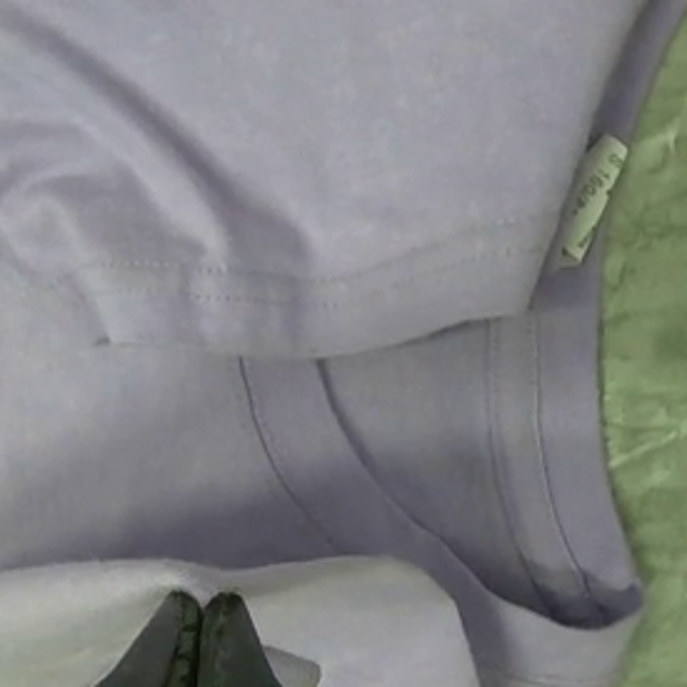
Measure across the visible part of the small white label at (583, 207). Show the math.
Physical span: about 2.9 cm
Endpoints: (561, 262), (613, 138)
Apparent span = sqrt((613 - 561)^2 + (262 - 138)^2) = 134 px
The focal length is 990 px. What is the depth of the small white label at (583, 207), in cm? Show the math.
Depth = focal length * physical span / apparent span = 990 * 2.9 / 134 = 21.4 cm
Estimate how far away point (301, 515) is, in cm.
26.4
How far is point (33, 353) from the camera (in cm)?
26.2
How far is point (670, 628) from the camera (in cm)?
25.5
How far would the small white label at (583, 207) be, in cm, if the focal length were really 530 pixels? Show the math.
Depth = focal length * physical span / apparent span = 530 * 2.9 / 134 = 11.5 cm
